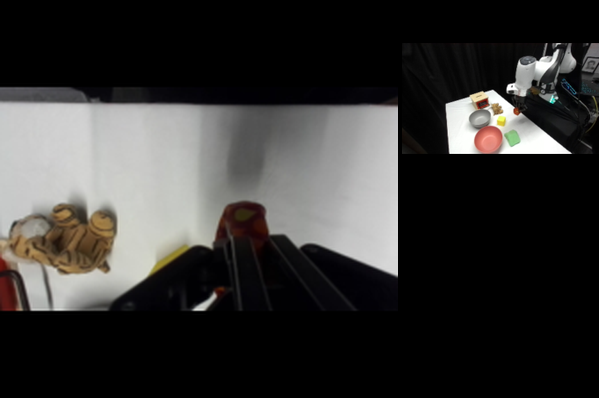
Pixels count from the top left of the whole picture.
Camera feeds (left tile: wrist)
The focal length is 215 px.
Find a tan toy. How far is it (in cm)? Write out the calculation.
Pixel: (68, 237)
Edge pixels: (56, 271), (67, 205)
Size in pixels = √((67 - 56)² + (271 - 205)²) = 67 px
Actual size ≈ 8.2 cm
Depth = focal length · actual size / size in pixels = 215 · 8.2 / 67 = 26.3 cm
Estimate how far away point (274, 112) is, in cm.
24.7
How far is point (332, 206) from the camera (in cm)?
26.1
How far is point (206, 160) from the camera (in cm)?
26.8
